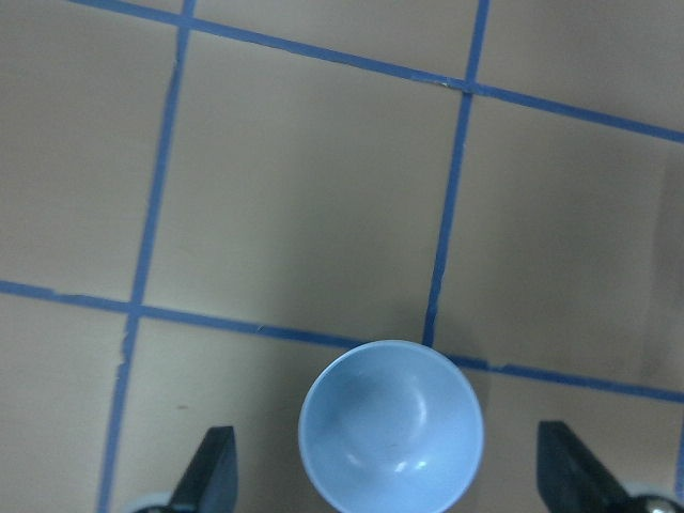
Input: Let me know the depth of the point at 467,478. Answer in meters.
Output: It's 0.371 meters away.
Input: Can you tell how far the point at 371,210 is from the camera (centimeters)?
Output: Approximately 41.8 centimeters.
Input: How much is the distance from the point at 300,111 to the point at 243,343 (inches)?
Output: Around 7.7 inches, point to point.
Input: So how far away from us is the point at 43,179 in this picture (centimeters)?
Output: Close to 39.4 centimeters.
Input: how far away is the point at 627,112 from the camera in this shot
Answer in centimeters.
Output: 42.8 centimeters or so.
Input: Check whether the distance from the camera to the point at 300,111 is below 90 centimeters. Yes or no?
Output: Yes.
